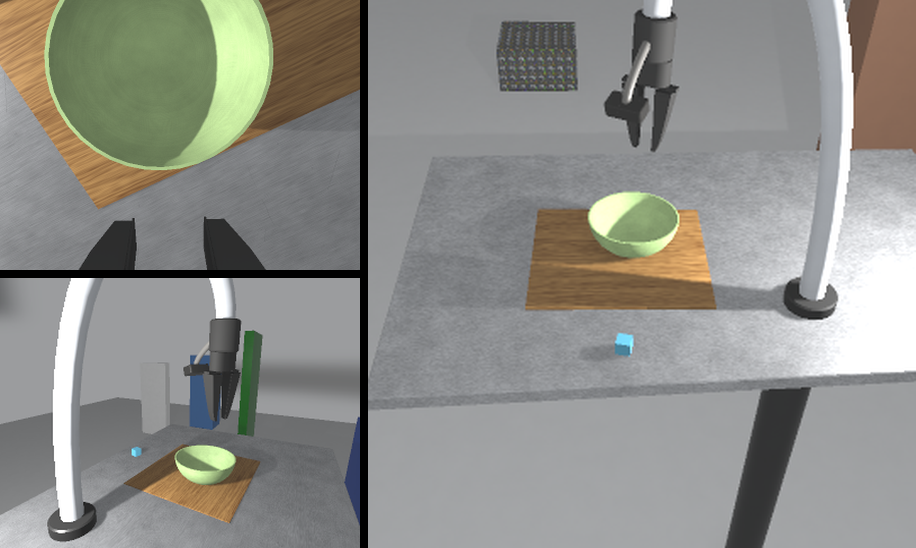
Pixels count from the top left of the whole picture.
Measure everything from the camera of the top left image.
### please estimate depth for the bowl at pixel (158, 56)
The camera is 10.7 inches from the bowl at pixel (158, 56).

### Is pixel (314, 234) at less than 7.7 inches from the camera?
no

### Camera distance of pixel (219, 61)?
It's about 10.5 inches away.

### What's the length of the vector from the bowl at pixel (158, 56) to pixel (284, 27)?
About 4.6 inches, straight-line.

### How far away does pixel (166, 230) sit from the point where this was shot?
The depth is 14.0 inches.

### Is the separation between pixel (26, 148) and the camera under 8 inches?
no

